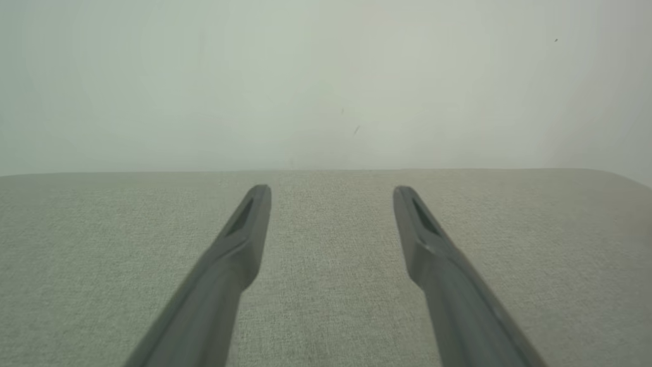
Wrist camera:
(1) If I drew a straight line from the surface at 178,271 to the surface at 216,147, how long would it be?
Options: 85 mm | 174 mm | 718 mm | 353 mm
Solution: 353 mm
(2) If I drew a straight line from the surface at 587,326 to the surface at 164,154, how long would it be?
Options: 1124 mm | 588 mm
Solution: 588 mm
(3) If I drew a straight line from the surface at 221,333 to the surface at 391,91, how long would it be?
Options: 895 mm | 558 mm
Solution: 558 mm
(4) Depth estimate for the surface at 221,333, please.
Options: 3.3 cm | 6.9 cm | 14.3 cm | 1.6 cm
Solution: 6.9 cm
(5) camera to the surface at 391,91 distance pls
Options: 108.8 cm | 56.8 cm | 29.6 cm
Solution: 56.8 cm
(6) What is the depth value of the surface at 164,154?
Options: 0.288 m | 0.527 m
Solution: 0.527 m
